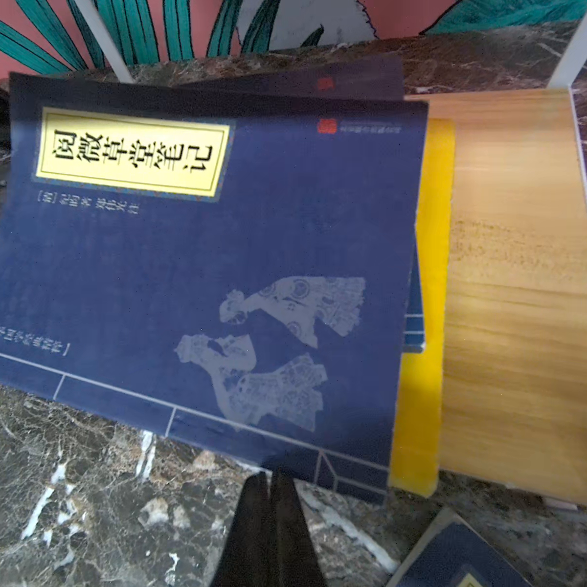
the yellow book seen at [414, 463] ↔ the yellow label seen at [104, 149] distance:
16.7 cm
breadth of the yellow label seen at [104, 149]:
2.9 cm
range the blue book seen at [192, 290] to the navy book seen at [453, 559]:
14.1 cm
the yellow label seen at [104, 149]/the yellow book seen at [414, 463] farther from lens:
The yellow label
